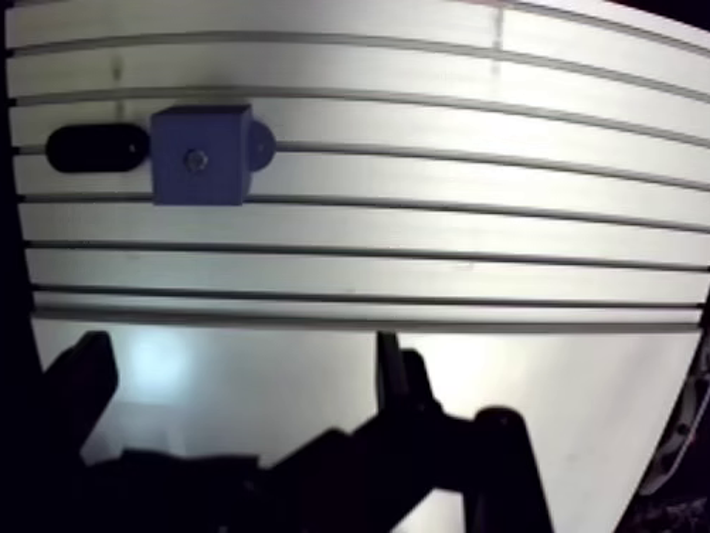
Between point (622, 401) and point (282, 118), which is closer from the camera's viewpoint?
point (282, 118)

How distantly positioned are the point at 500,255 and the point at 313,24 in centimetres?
28.9

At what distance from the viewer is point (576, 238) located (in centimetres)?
53.5

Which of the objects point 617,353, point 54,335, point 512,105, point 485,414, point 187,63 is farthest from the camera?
point 617,353

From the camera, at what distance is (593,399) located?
0.604 m

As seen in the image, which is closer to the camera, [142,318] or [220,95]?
[220,95]

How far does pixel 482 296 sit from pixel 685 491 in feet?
7.839

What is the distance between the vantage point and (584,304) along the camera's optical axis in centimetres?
56.9

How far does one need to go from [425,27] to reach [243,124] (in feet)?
0.607

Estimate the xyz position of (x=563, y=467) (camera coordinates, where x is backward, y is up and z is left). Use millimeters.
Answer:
(-645, -262, -277)

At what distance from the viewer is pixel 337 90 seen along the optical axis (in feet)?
1.538

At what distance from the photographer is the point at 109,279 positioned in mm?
517

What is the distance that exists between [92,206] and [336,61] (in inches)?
10.65

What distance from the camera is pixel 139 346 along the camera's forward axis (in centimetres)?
53.8

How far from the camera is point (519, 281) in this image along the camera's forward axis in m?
0.549

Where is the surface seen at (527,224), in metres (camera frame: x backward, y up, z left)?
(-0.526, 0.042, -0.173)

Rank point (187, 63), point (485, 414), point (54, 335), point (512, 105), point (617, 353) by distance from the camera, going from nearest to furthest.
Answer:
point (485, 414) < point (187, 63) < point (512, 105) < point (54, 335) < point (617, 353)

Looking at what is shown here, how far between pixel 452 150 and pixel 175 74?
0.264m

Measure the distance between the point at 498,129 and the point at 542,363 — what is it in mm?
264

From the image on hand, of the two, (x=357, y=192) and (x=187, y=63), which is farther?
(x=357, y=192)

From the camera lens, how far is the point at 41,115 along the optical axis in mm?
447

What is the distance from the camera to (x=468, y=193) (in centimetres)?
50.9

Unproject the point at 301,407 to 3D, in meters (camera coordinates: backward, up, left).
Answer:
(-0.585, -0.156, 0.059)
